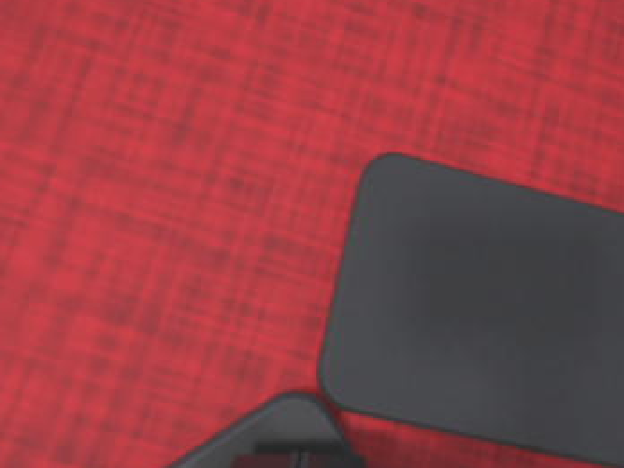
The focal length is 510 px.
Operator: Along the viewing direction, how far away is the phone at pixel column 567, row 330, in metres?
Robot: 0.128 metres
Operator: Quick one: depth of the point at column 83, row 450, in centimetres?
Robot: 12.2 centimetres
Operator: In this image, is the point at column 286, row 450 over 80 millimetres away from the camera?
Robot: yes
